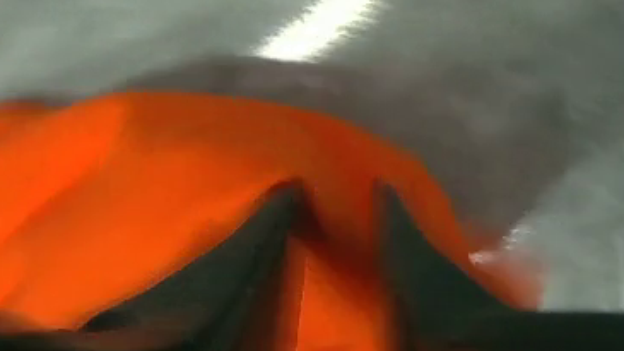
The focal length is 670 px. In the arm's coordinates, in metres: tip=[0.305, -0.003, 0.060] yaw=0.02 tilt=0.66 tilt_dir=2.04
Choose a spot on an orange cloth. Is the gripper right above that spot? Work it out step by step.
Orange cloth: pixel (31, 213)
Going straight down, the gripper lands at: (343, 191)
Offset right in the image ≈ -0.113 m
Offset up in the image ≈ -0.031 m
Image right, in the arm's axes = (cos(yaw), sin(yaw)) = (cos(0.02), sin(0.02)) = (1.000, 0.020)
Image up, in the arm's axes = (-sin(yaw), cos(yaw)) = (-0.020, 1.000)
Move = offset right · image right + offset up · image up = -0.113 · (1.000, 0.020) + (-0.031) · (-0.020, 1.000) = (-0.112, -0.033) m
New position = tip + move = (0.305, -0.003) + (-0.112, -0.033) = (0.193, -0.036) m
Length of the move = √((-0.112)² + (-0.033)²) = 0.117 m
Lined up (within 0.02 m)? 0.117 ≥ 0.02, so no
